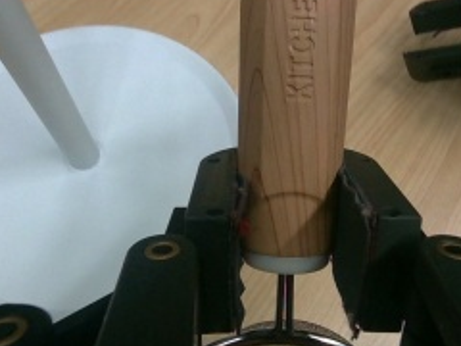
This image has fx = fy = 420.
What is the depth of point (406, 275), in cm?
7.8
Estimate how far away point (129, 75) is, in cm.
28.6
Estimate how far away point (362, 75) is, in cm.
31.0
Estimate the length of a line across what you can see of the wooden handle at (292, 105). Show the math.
Physical size ≈ 2.3 cm
Endpoints: (241, 104), (345, 107)
Size in the image = √((345 − 241)² + (107 − 104)²) = 104 px
